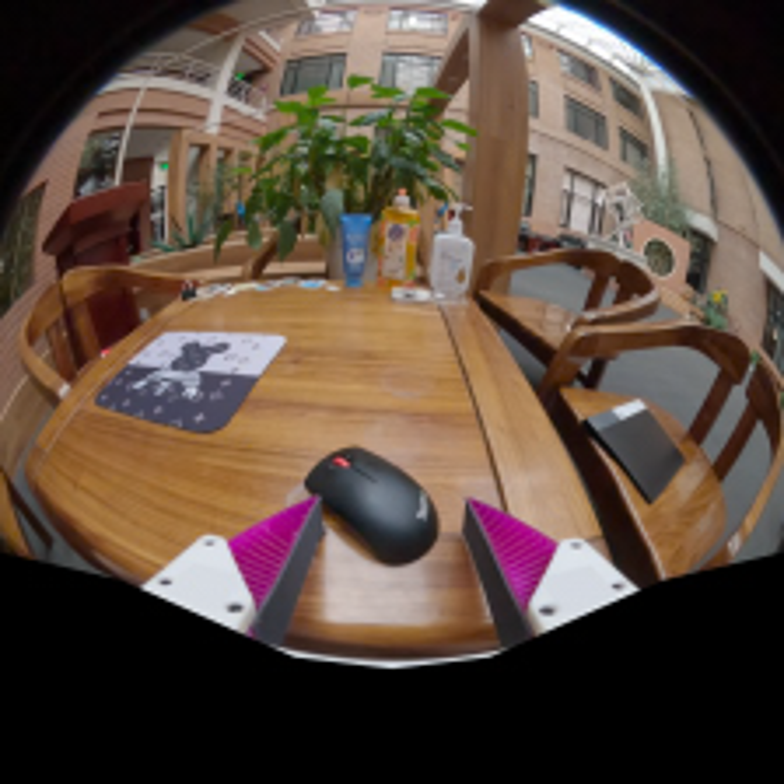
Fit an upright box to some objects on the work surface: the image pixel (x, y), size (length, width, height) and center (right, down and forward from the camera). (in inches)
1. black computer mouse: [386, 509]; [3.6, 1.9, 1.1]; [-0.5, 2.9, 7.6] in

